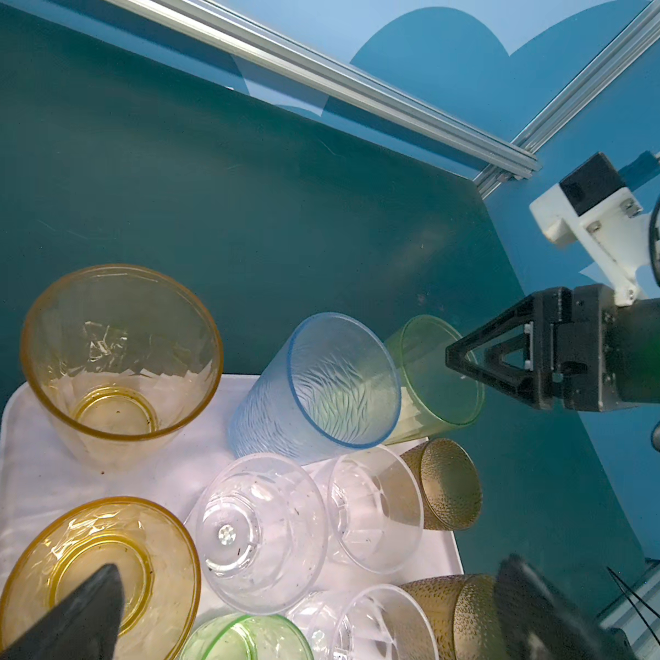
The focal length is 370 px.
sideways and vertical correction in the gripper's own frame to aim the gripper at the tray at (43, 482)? Left by 16.9 cm / down by 8.3 cm.
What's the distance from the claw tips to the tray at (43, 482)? About 22.4 cm.
